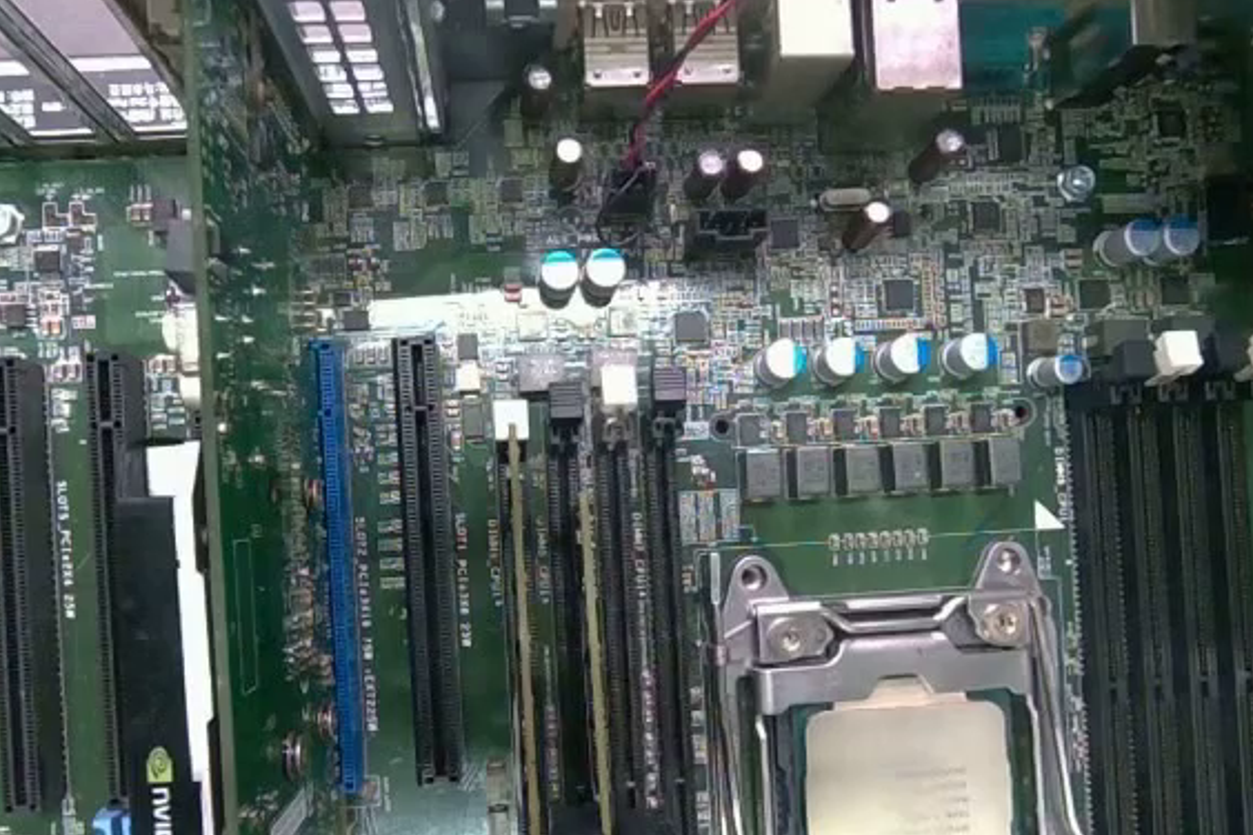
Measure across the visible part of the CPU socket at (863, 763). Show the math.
Real size ≈ 7.7 cm
Opposite edges: (714, 769), (1067, 755)
Size in pixels = √((1067 - 714)² + (769 - 755)²) = 353 px
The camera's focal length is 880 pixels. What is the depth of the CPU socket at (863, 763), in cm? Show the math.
Distance = focal length · real size / size in pixels = 880 · 7.7 / 353 = 19.2 cm
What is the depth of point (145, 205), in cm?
18.2
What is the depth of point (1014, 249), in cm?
19.2
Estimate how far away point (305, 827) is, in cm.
14.4
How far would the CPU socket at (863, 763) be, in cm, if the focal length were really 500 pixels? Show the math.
Distance = focal length · real size / size in pixels = 500 · 7.7 / 353 = 10.9 cm
